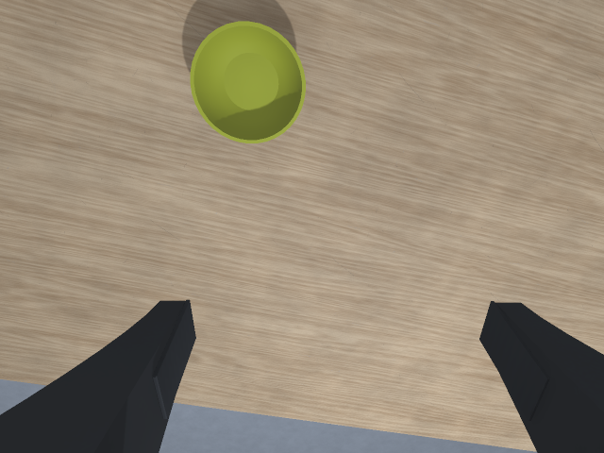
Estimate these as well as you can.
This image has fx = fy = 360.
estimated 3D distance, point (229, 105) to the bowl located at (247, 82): 0.025 metres
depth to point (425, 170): 0.359 metres
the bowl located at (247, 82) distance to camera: 0.311 metres
